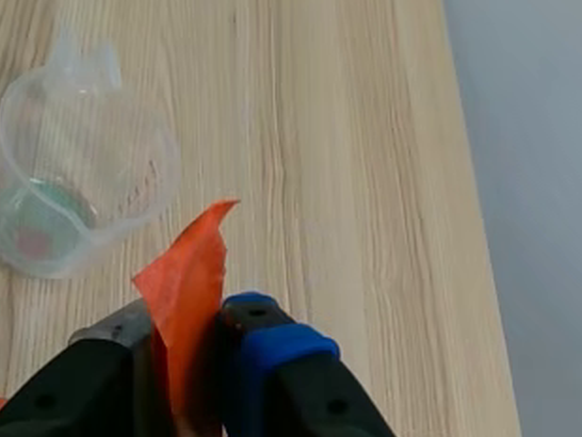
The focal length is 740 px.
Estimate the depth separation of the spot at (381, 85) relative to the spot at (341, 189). 95 millimetres.
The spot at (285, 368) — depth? 100 millimetres.
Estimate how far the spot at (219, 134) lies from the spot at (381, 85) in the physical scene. 204 millimetres.
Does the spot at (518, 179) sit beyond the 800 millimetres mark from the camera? Yep.
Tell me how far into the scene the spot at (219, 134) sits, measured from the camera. 542 millimetres.
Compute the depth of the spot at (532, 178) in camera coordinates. 1011 millimetres.
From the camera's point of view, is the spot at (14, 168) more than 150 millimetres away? Yep.
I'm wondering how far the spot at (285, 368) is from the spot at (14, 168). 271 millimetres.
